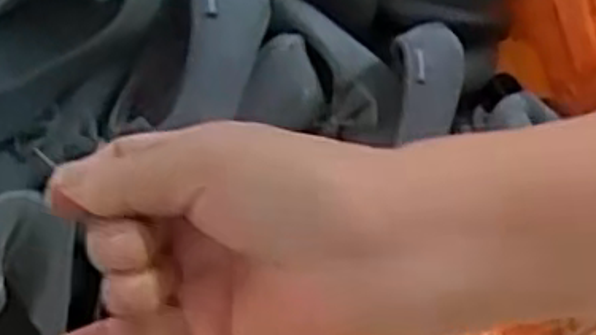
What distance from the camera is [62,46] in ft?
2.425

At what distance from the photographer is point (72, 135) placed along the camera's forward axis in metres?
0.710

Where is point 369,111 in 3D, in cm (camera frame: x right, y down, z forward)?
(5.8, -4.5, 76.5)

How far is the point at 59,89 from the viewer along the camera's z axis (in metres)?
0.739

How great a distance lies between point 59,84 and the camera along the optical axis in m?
0.738

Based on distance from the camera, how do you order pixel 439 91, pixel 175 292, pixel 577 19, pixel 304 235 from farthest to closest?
pixel 577 19 > pixel 439 91 > pixel 175 292 > pixel 304 235

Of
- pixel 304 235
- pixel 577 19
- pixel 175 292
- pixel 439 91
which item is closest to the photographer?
pixel 304 235

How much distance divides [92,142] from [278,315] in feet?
1.353

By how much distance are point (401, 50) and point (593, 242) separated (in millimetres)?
454

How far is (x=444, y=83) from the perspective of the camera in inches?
29.42

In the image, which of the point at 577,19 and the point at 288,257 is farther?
the point at 577,19

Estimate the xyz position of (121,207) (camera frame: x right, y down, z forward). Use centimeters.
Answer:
(-5.9, 1.3, 31.9)

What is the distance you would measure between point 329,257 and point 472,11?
1.945 ft

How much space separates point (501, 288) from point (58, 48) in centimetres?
51.5

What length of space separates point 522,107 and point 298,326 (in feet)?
1.607

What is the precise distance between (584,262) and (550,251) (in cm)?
1.5

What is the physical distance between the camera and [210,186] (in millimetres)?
299

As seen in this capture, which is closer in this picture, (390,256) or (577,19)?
(390,256)

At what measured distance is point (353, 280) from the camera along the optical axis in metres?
0.298

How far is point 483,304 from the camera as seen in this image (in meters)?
0.310

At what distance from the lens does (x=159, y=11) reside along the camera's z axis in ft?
2.389

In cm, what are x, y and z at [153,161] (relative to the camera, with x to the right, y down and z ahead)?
(-4.8, -0.2, 31.7)

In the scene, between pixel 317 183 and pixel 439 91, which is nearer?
pixel 317 183
